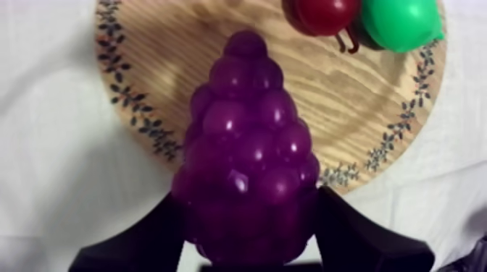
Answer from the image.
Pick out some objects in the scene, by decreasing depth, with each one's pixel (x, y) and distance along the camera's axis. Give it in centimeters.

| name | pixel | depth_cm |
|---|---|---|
| round wooden board | [362, 110] | 23.6 |
| green plastic toy fruit | [398, 26] | 17.1 |

